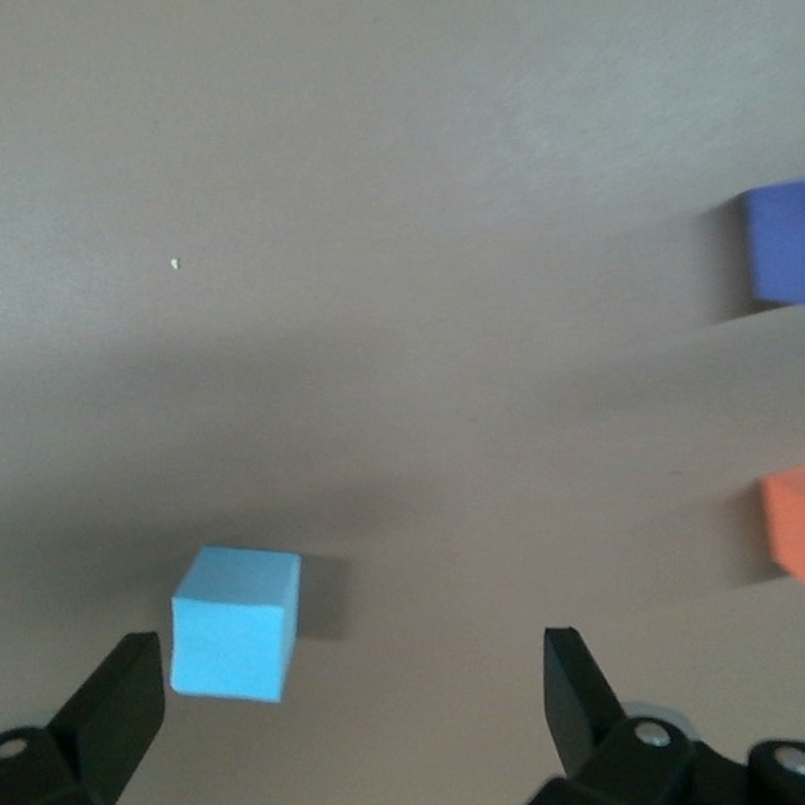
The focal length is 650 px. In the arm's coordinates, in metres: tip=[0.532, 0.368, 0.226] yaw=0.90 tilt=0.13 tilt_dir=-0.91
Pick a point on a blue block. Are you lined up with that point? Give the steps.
Blue block: pixel (237, 596)
Going straight down, the gripper lands at: (385, 416)
Error right in the image ≈ -0.077 m
Error up in the image ≈ -0.080 m
Image right, in the arm's axes = (cos(yaw), sin(yaw)) = (cos(0.90), sin(0.90)) = (0.622, 0.783)
Image up, in the arm's axes = (-sin(yaw), cos(yaw)) = (-0.783, 0.622)
Move = error right × image right + error up × image up = -0.077 × (0.622, 0.783) + (-0.080) × (-0.783, 0.622) = (0.015, -0.110) m
Target = tip + move = (0.532, 0.368) + (0.015, -0.110) = (0.547, 0.258) m
Length of the move = √(0.015² + (-0.110)²) = 0.111 m
Lined up (within 0.02 m)? 0.111 ≥ 0.02, so no
